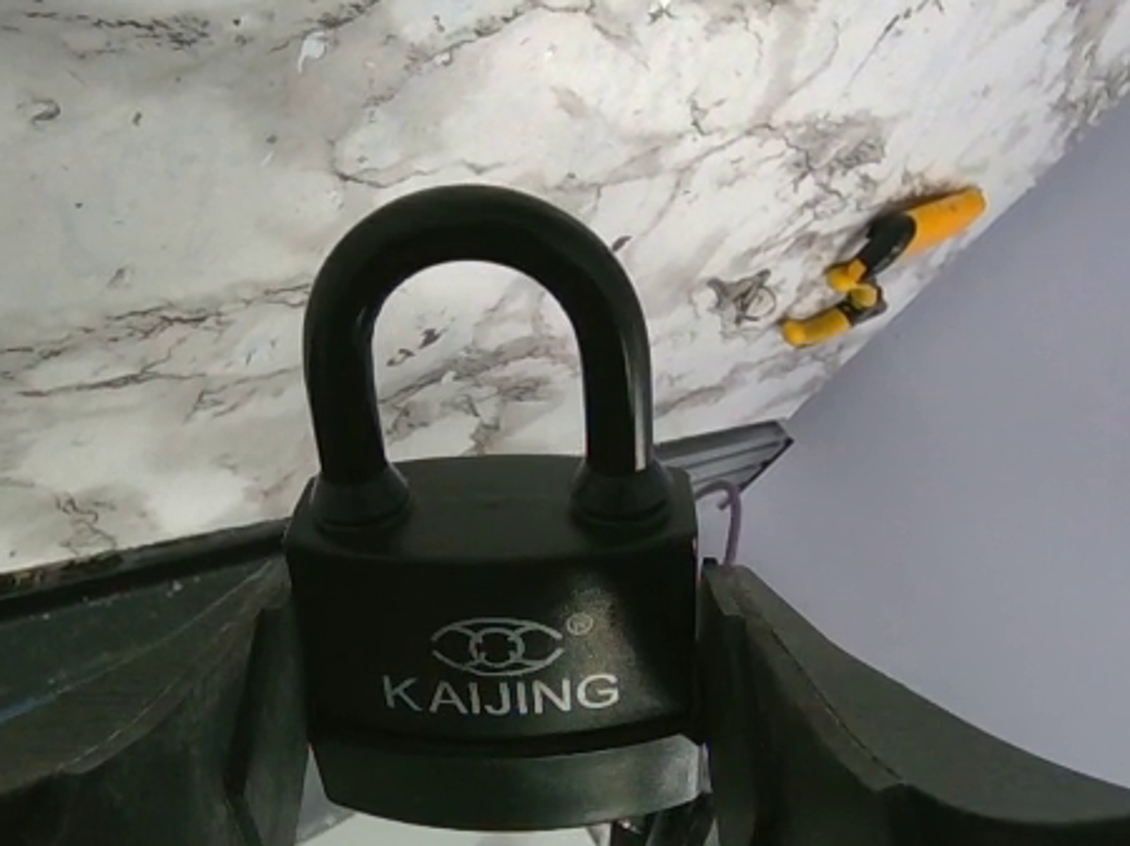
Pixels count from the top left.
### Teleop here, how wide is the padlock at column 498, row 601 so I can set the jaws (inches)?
The real-world width of the padlock at column 498, row 601 is close to 2.0in.

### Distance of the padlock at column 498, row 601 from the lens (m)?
The padlock at column 498, row 601 sits 0.121m from the camera.

